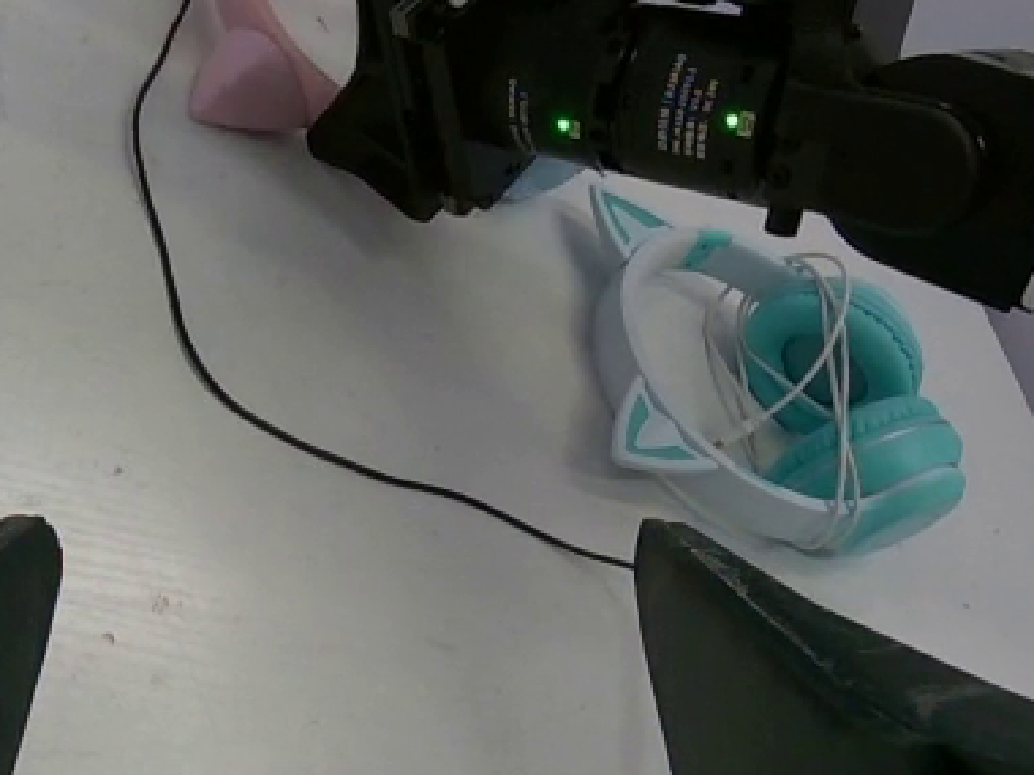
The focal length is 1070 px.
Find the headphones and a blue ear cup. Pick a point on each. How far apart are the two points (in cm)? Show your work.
Headphones: pixel (820, 352), depth: about 52.6 cm
Blue ear cup: pixel (904, 441), depth: about 48.0 cm
Gap across the image: about 4.8 cm
Depth gap = 52.6 - 48.0 = 4.6 cm
Distance = sqrt(gap across the image^2 + depth gap^2) = sqrt(4.8^2 + 4.6^2) = 6.6 cm
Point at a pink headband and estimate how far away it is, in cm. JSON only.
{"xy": [257, 85], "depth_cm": 43.8}
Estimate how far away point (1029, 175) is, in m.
0.275
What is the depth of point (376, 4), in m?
0.362
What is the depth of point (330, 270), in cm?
43.9
